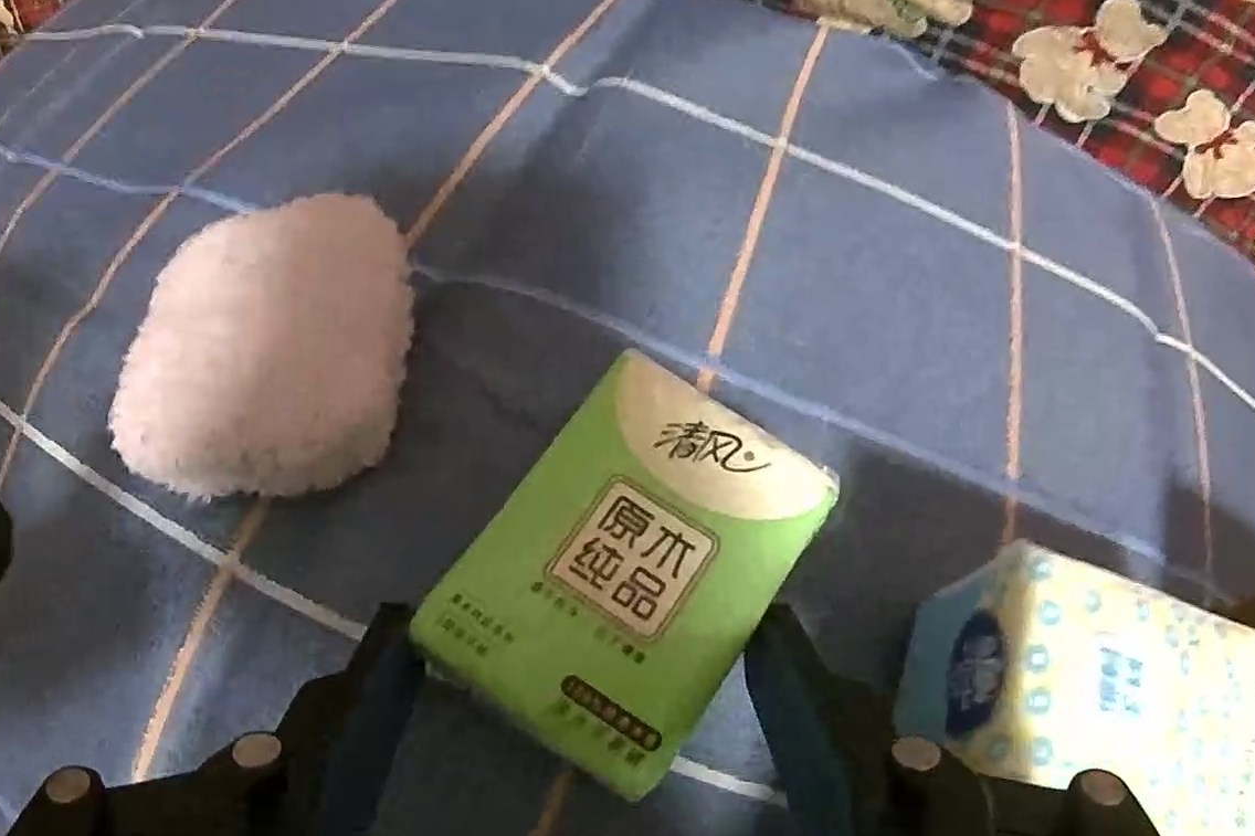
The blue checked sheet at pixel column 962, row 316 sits 17.8 cm from the camera.
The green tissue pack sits 10.6 cm from the camera.
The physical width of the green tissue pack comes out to 4.6 cm.
